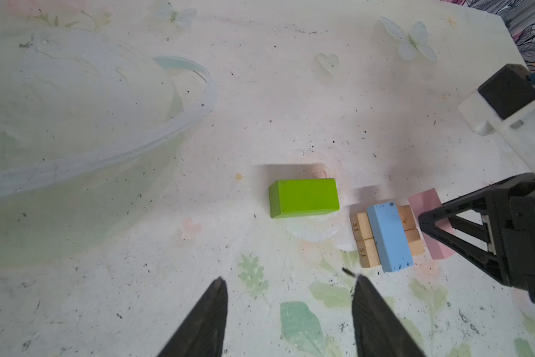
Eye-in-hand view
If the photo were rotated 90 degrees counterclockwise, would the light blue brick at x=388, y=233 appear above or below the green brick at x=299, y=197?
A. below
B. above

B

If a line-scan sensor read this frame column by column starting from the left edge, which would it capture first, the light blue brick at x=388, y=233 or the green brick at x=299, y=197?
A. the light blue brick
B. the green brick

B

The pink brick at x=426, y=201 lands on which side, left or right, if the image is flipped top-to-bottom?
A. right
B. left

A

